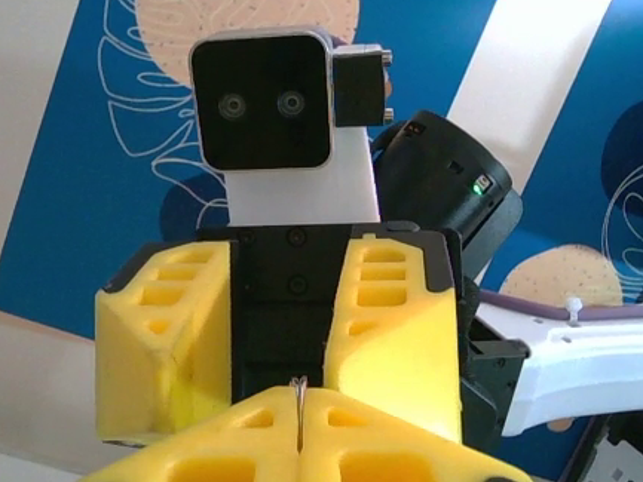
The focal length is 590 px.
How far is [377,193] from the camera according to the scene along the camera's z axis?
0.854 ft

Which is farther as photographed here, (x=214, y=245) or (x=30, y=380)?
(x=30, y=380)

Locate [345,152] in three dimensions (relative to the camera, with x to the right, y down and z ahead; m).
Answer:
(0.007, -0.028, 0.184)

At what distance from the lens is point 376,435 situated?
0.076m

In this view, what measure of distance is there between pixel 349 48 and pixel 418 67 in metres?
0.494

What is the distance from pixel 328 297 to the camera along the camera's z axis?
0.180 meters

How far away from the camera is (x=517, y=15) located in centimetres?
64.2

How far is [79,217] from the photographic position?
0.640 meters

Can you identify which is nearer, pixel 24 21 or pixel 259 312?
pixel 259 312

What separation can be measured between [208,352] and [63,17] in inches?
22.44

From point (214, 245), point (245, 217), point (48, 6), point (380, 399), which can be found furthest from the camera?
point (48, 6)

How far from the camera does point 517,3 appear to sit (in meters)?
0.638

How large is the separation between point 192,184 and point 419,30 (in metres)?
0.304

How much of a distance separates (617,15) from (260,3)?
1.322 feet

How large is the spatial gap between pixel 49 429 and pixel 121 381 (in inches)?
27.08

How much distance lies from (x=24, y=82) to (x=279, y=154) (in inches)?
21.01

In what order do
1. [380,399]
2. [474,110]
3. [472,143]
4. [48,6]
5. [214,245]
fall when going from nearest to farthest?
[380,399] → [214,245] → [472,143] → [48,6] → [474,110]

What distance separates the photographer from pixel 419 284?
13.3 centimetres

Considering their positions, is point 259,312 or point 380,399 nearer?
point 380,399

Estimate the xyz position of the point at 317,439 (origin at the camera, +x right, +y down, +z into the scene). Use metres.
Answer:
(-0.001, 0.025, 0.076)

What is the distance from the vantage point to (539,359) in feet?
1.009

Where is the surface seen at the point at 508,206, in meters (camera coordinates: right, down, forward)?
(0.086, -0.016, 0.273)

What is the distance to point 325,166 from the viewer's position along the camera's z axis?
18.4 cm
